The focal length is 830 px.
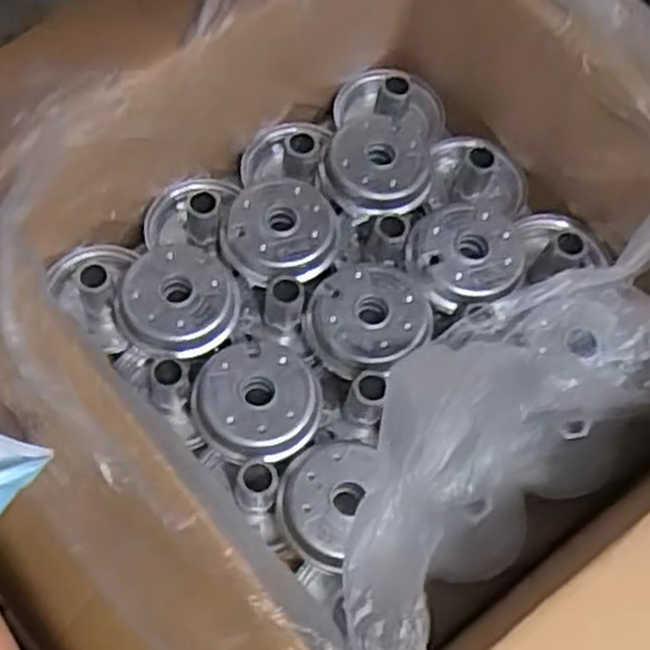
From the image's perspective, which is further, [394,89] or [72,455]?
[394,89]

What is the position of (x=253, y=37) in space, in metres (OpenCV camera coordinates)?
(-0.051, -0.196, 0.587)

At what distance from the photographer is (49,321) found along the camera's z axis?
46.9cm

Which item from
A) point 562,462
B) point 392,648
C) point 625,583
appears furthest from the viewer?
point 562,462

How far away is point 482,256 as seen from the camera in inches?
25.36

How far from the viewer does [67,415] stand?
18.45 inches

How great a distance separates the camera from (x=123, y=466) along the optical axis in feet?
1.463

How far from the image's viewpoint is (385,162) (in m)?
0.675

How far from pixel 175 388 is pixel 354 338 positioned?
133 millimetres

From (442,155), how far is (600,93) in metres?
0.150

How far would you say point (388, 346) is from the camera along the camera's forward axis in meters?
0.601

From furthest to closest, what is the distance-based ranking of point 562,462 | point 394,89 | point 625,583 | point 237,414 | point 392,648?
1. point 394,89
2. point 562,462
3. point 237,414
4. point 625,583
5. point 392,648

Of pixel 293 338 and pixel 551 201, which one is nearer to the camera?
pixel 293 338

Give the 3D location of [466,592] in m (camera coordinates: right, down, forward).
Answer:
(0.096, 0.184, 0.563)

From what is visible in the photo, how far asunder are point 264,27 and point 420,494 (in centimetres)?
35.3

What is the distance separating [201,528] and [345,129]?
38.0 centimetres

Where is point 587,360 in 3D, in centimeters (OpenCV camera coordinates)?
(18.5, 2.7, 60.7)

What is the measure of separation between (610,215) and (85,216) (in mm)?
402

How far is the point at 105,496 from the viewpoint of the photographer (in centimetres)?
47.3

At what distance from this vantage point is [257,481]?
1.844 ft

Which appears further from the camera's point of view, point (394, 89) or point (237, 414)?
point (394, 89)

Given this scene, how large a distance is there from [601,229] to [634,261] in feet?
0.282

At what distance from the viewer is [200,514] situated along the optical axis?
0.433 m
